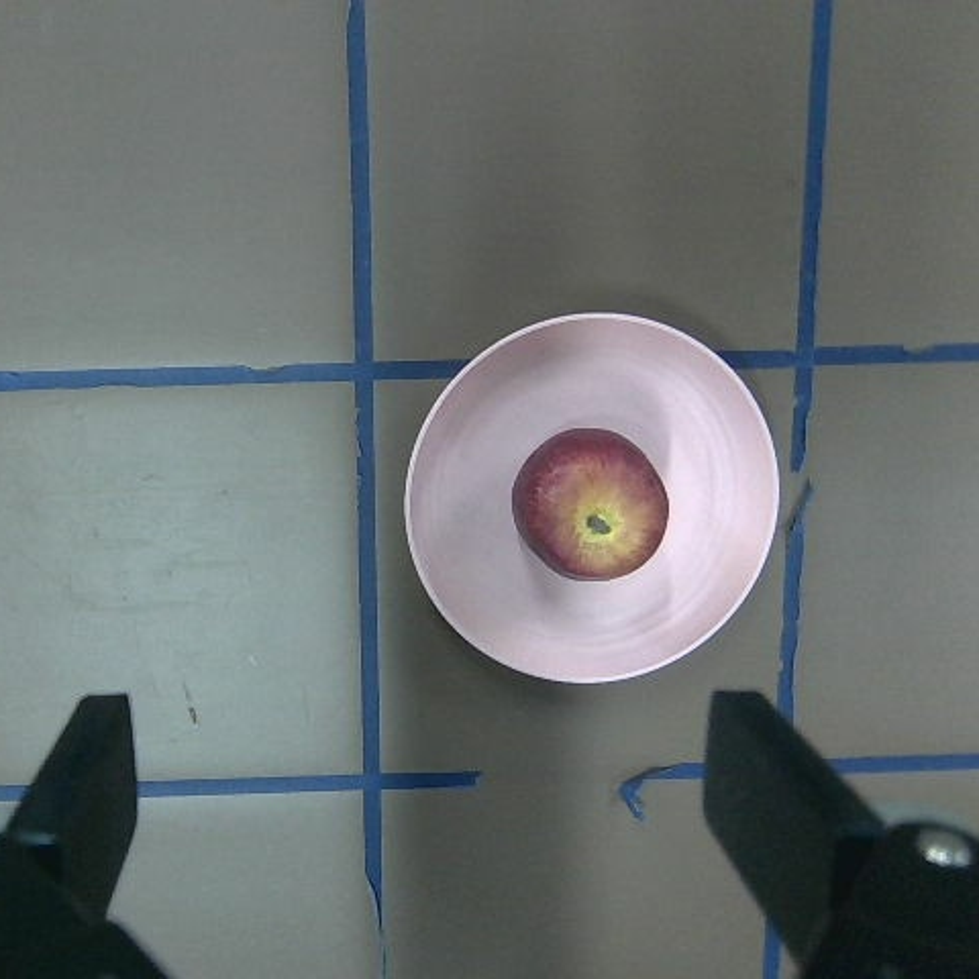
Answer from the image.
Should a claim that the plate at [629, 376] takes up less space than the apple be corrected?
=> yes
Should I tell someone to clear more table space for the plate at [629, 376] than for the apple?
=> yes
